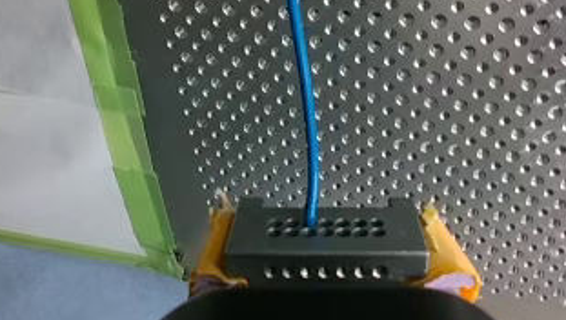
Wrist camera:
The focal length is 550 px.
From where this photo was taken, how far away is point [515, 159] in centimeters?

38.8

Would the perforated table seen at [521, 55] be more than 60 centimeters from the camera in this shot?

No.

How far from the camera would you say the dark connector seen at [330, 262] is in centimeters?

11.1

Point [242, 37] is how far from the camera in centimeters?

38.6

